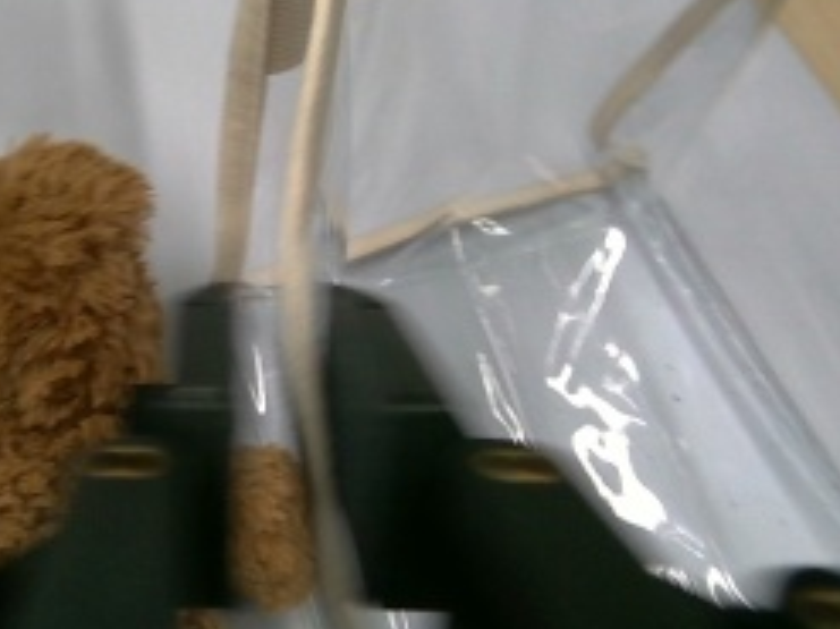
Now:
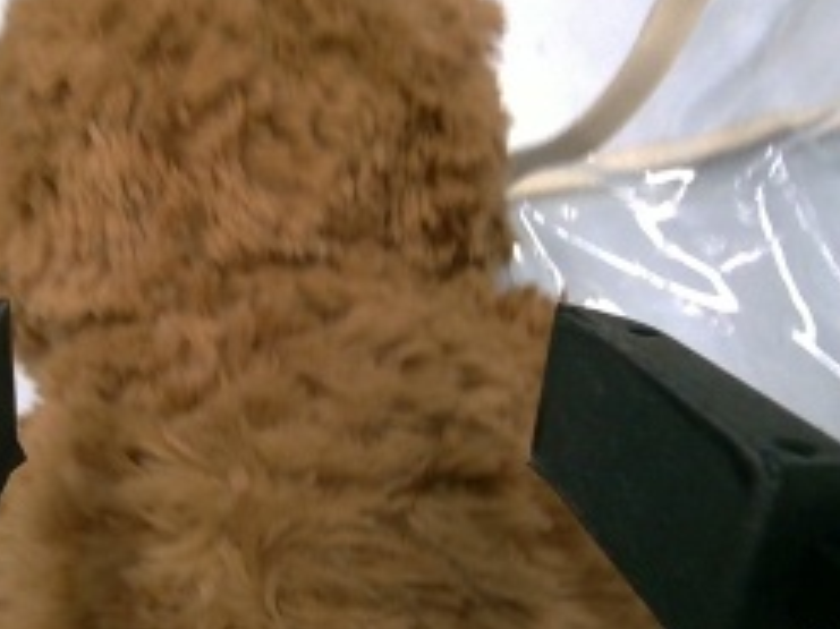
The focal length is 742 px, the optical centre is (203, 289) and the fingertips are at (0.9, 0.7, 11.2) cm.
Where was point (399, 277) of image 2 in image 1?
[2, 446]
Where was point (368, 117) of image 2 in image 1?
out of view
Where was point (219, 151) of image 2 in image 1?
out of view
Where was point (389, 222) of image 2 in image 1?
[10, 400]
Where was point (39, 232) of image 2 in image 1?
out of view
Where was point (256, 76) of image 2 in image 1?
out of view
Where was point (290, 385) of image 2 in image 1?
out of view
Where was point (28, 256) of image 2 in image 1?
out of view
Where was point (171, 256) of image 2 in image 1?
out of view
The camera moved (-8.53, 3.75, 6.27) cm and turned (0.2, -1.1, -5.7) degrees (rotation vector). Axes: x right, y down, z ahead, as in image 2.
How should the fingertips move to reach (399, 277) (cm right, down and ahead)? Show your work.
In image 1: (2, 446)
Lens distortion: small
Without the rotation = (2, 446) rotated by (-0.2, 1.1, 5.7) degrees = (2, 428)
Disparity in x = 2 - 399 = -397 px
Pixels from centre = 2 - 203 = -201 px
Depth = (focal length × move right - pixels from centre × move ahead) / disparity = (742 × (-8.53) - (-201) × 6.27) / (-397) = (-6329.26 - (-1260.27)) / (-397) = -5068.99 / (-397) = 12.8 cm
Right of the camera = (x - centre x) × depth / focal length = (399 - 203) × 12.8 / 742 = 3.4 cm
Down from the camera = (y - centre y) × depth / focal length = (277 - 289) × 12.8 / 742 = -0.2 cm
Offset = (right, down, depth) - fingertips = (3.4, -0.2, 12.8) - (0.9, 0.7, 11.2) = (2.5, -0.9, 1.6) cm
Between the fingers? no
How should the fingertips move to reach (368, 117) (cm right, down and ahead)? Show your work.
In image 1: out of view, so can't triangulate
Depth ≈ 14.1 cm
Right of the camera = (x - centre x) × depth / focal length = (368 - 203) × 14.1 / 742 = 3.1 cm
Down from the camera = (y - centre y) × depth / focal length = (117 - 289) × 14.1 / 742 = -3.3 cm
Offset = (right, down, depth) - fingertips = (3.1, -3.3, 14.1) - (0.9, 0.7, 11.2) = (2.2, -4.0, 2.9) cm
Between the fingers? no
